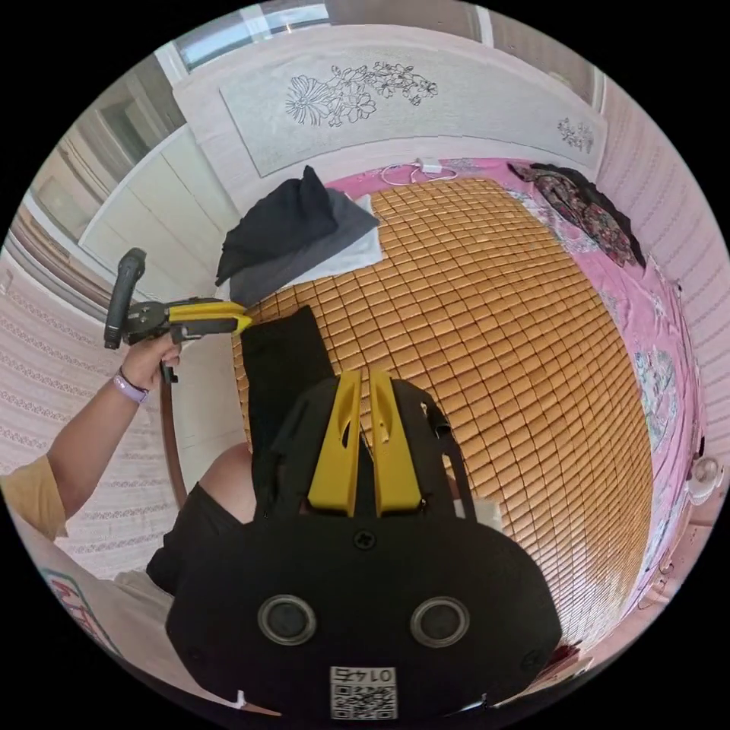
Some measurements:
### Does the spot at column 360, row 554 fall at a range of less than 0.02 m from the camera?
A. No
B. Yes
A

